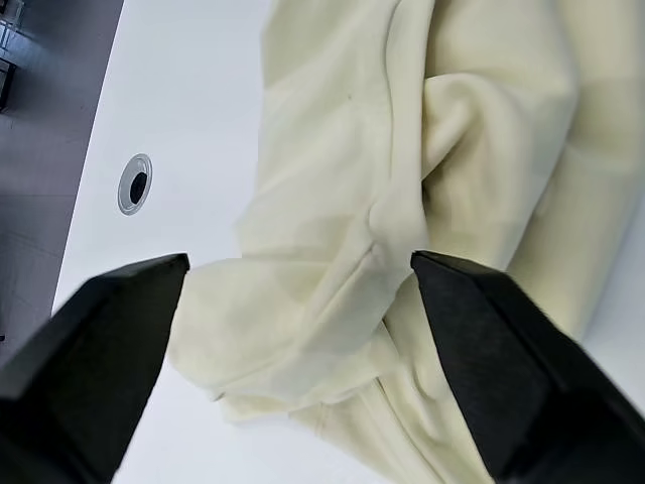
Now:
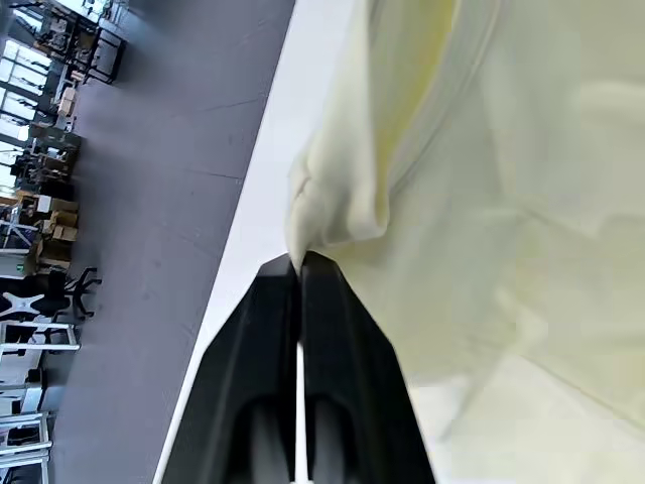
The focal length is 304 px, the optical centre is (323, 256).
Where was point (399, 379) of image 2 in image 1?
on the gripper
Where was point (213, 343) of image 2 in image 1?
on the gripper
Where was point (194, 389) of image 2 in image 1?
on the gripper
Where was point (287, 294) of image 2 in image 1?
on the gripper
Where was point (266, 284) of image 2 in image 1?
on the gripper
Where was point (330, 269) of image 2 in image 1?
on the gripper
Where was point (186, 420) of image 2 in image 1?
on the gripper
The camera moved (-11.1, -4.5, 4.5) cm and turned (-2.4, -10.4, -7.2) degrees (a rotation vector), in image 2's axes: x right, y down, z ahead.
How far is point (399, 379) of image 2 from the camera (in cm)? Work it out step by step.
In image 1: it moves with the camera, so can't triangulate
Depth ≈ 6.0 cm
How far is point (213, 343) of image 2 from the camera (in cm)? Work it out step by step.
In image 1: it moves with the camera, so can't triangulate
Depth ≈ 6.3 cm
